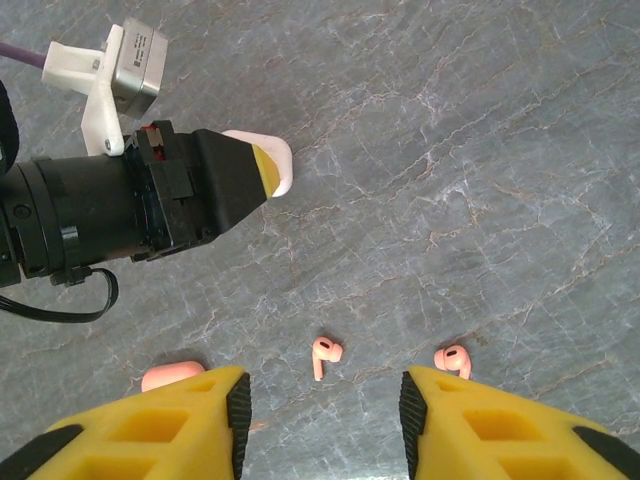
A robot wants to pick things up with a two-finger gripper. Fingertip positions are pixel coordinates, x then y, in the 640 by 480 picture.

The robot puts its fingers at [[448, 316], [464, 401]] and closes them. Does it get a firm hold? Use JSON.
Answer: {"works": true}

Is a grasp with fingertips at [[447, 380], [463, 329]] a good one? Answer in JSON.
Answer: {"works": true}

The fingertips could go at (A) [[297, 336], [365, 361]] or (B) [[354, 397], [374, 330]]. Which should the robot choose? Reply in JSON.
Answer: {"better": "A", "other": "misses"}

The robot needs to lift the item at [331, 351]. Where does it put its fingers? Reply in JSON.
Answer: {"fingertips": [[322, 371], [337, 325]]}

